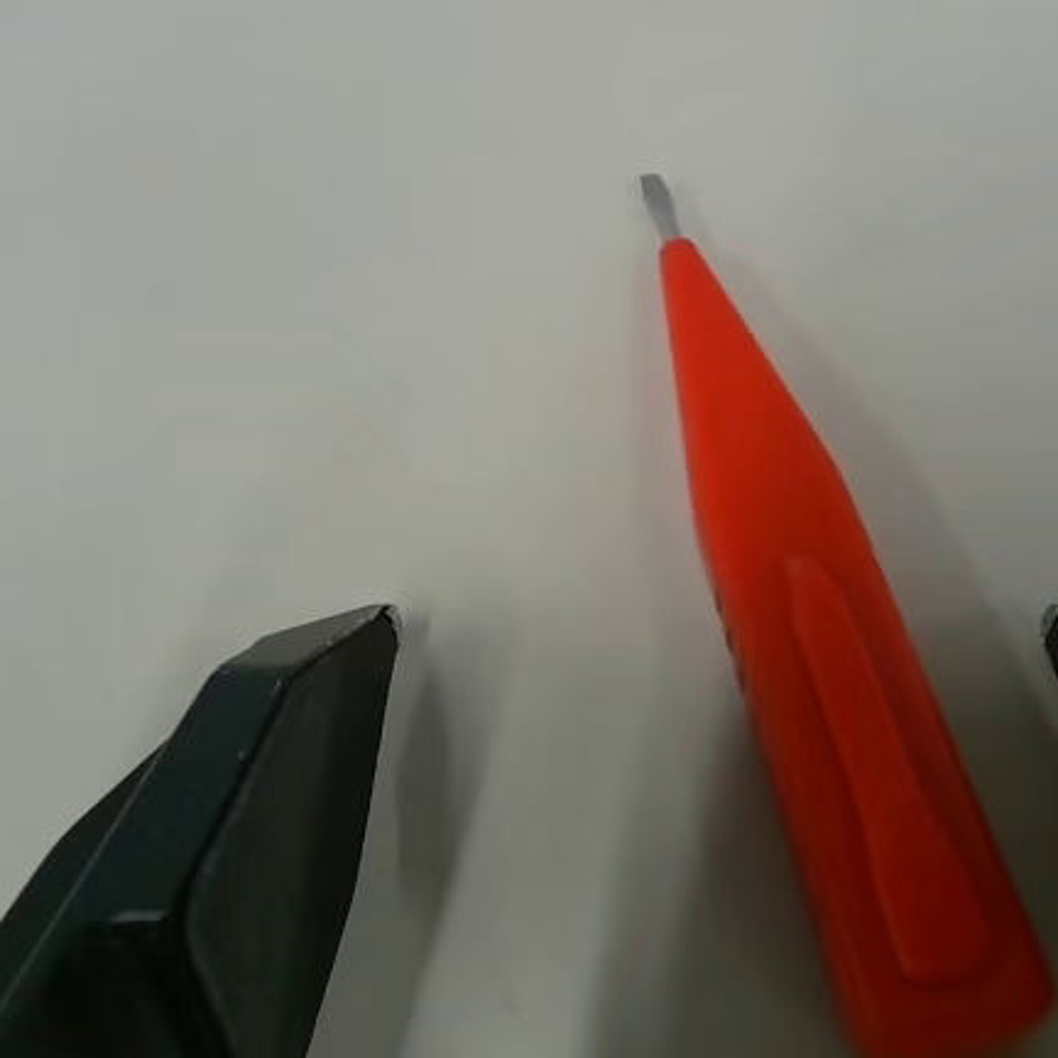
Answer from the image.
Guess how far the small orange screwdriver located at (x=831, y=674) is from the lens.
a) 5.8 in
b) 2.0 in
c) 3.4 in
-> c
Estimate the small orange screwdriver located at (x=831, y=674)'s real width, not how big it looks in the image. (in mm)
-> 17 mm
